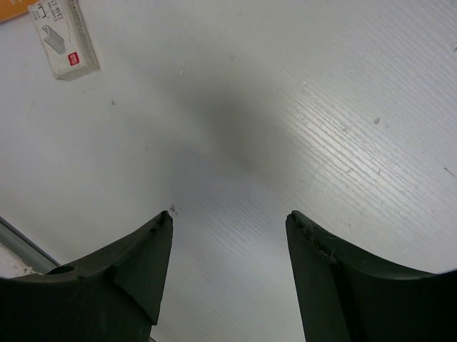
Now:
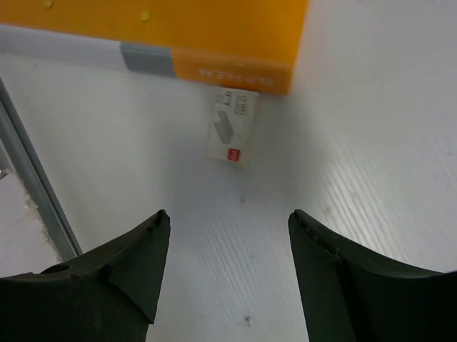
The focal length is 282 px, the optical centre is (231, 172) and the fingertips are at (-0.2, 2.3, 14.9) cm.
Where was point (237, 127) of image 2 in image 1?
[63, 32]
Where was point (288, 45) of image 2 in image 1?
out of view
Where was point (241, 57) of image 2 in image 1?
out of view
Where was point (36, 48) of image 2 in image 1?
out of view
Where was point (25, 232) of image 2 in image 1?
out of view
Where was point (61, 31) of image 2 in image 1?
out of view
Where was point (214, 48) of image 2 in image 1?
out of view
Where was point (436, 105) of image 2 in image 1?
out of view
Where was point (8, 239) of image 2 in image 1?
out of view
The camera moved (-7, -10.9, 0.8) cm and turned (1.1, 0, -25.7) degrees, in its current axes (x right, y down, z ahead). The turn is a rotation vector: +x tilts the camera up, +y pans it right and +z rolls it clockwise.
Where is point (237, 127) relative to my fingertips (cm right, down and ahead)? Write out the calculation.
Match in image 1: (63, 32)
Lens distortion: small
With the camera's turn undone = (63, 32) rotated by (-1.1, 0, 25.7) degrees = (140, -20)
Disparity in y = -20 - 127 = -147 px
Pixels from centre = -20 - 172 = -192 px
Depth = (focal length · move down - pixels from centre · move ahead) / disparity = (282 · (-10.9) - (-192) · 0.8) / (-147) = (-3073.8 - (-153.6)) / (-147) = -2920.2 / (-147) = 19.9 cm
Right of the camera = (x - centre x) · depth / focal length = (237 - 231) · 19.9 / 282 = 0.4 cm
Down from the camera = (y - centre y) · depth / focal length = (127 - 172) · 19.9 / 282 = -3.2 cm
From the fingertips = (right, down, depth) - fingertips = (0.4, -3.2, 19.9) - (-0.2, 2.3, 14.9) = (0.6, -5.5, 5.0) cm
Would the fingertips close on that exact spot? no
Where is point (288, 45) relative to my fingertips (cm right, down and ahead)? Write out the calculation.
Match in image 1: out of view, so can't triangulate
Depth by eye ≈ 18.1 cm
Right of the camera = (x - centre x) · depth / focal length = (288 - 231) · 18.1 / 282 = 3.7 cm
Down from the camera = (y - centre y) · depth / focal length = (45 - 172) · 18.1 / 282 = -8.2 cm
From the fingertips = (right, down, depth) - fingertips = (3.7, -8.2, 18.1) - (-0.2, 2.3, 14.9) = (3.9, -10.5, 3.2) cm
Would the fingertips close on that exact spot? no
